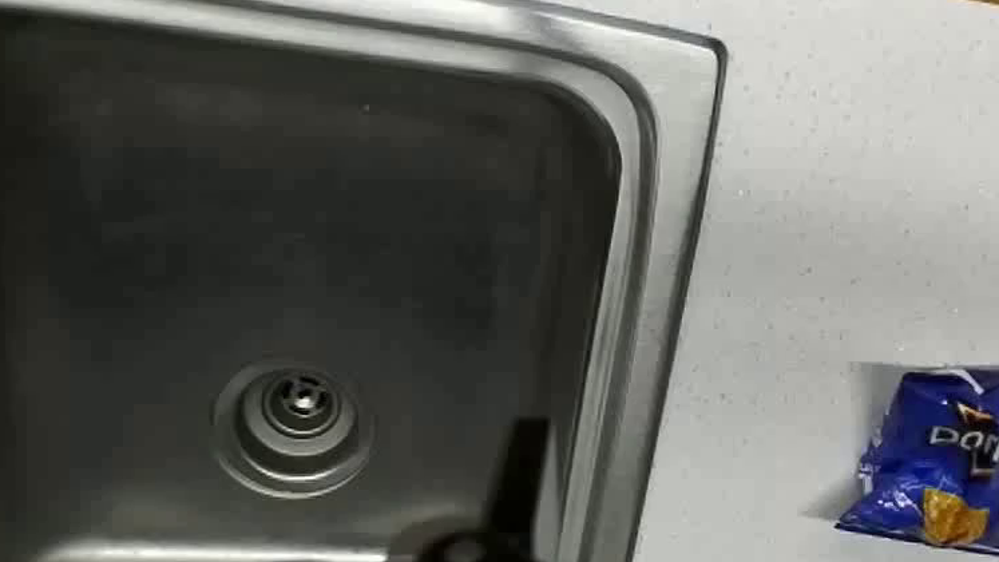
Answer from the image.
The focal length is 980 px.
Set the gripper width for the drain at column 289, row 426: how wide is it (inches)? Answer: 4.4 in
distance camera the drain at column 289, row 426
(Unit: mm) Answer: 739 mm
